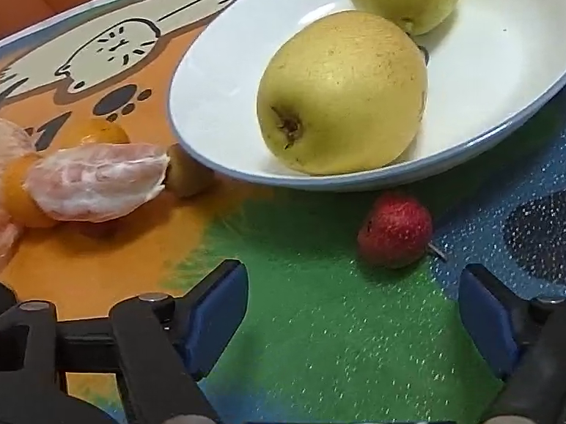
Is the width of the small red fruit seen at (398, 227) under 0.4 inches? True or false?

False.

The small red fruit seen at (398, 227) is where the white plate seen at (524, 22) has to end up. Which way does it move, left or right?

Left.

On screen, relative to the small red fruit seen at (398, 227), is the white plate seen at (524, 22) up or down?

Up.

